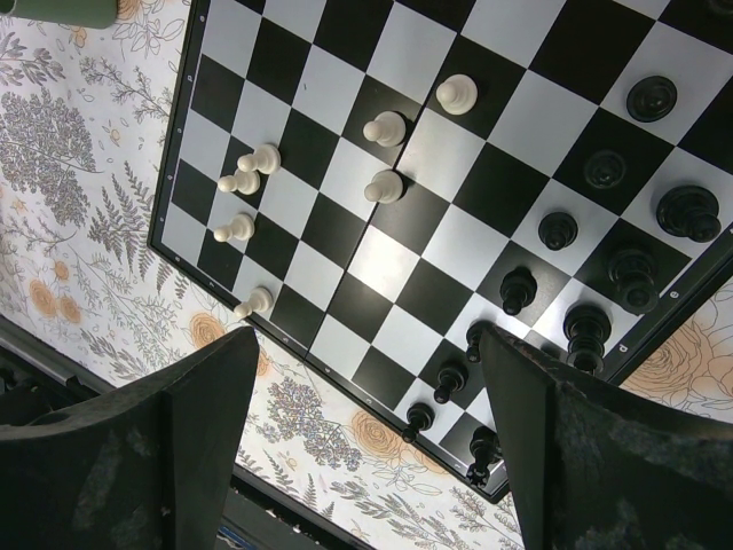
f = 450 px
Question: State whether the fingertips appear to the right or left of the black pawn seen at <420, 417> in the image.
Answer: Left

Question: With respect to the picture, does the black pawn seen at <420, 417> head down or up to reach the black-and-white checkered chessboard seen at <380, 289>?
Answer: Up

